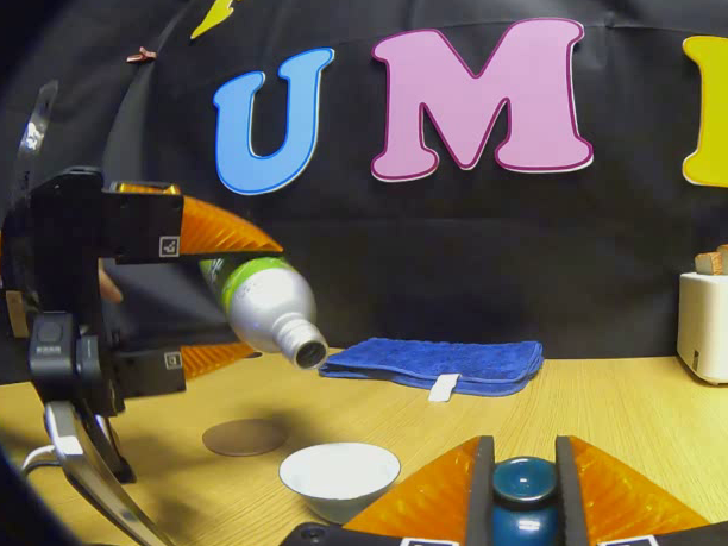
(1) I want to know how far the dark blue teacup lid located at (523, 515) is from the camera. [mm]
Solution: 85 mm
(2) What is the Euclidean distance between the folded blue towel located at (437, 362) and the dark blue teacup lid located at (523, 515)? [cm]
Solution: 53.6 cm
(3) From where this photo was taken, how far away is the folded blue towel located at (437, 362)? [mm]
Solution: 608 mm
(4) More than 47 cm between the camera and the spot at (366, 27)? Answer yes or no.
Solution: yes
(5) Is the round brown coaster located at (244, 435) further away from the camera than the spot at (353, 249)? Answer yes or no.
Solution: no
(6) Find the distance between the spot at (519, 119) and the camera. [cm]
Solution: 53.5 cm
